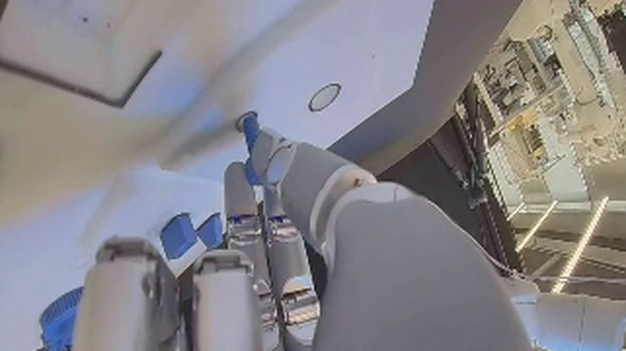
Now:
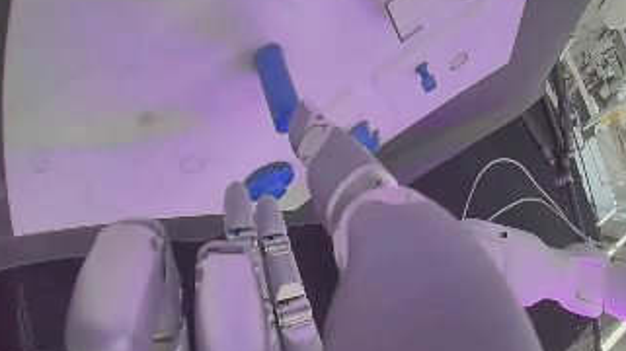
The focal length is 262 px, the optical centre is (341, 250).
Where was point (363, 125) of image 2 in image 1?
[180, 224]
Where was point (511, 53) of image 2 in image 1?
[414, 78]
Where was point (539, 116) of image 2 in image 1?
[449, 136]
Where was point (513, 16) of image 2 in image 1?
[420, 16]
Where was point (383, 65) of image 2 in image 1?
[168, 137]
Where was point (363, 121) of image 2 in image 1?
[181, 217]
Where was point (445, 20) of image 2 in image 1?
[273, 26]
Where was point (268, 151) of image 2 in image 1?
[52, 288]
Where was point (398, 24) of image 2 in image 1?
[88, 77]
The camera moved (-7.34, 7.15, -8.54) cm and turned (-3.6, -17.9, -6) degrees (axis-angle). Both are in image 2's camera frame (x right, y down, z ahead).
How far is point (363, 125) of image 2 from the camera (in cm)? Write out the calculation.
In image 1: (180, 224)
Lens distortion: too large to triangulate
Depth by eye ≈ 26.0 cm
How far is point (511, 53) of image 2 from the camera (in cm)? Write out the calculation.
In image 1: (414, 78)
Lens distortion: too large to triangulate
Depth by eye ≈ 25.9 cm
